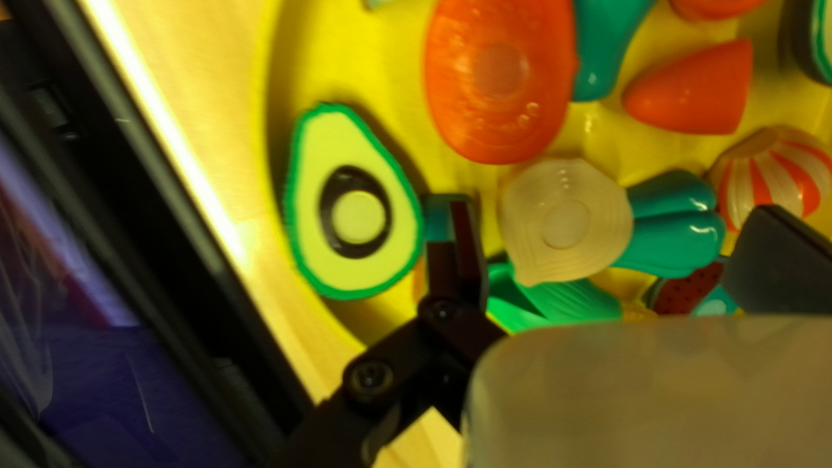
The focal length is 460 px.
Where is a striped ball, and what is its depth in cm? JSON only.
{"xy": [767, 178], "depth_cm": 18.5}
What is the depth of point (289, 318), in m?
0.200
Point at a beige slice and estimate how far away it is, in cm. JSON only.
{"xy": [568, 217], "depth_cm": 16.7}
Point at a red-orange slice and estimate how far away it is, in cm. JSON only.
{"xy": [498, 78], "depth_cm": 14.0}
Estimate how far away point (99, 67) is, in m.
0.149
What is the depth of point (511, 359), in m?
0.073
